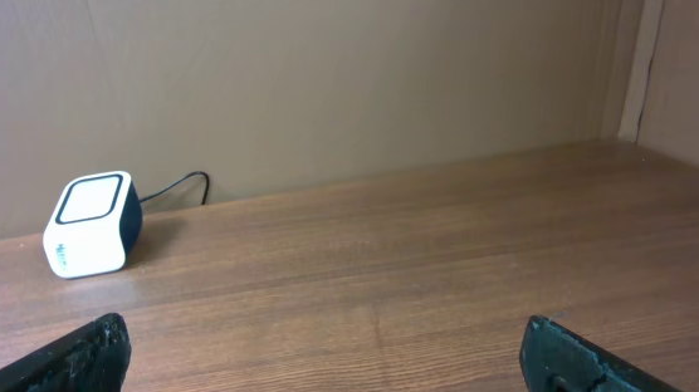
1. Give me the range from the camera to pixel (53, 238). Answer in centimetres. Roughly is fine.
Its depth is about 45 cm.
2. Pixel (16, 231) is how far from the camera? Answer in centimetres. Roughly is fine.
About 61 cm from the camera.
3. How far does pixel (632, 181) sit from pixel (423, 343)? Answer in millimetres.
Looks like 404 mm.
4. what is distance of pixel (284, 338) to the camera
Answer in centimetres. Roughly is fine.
Close to 36 cm.
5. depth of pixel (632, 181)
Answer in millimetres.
About 554 mm from the camera.
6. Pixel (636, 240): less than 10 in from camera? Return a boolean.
False
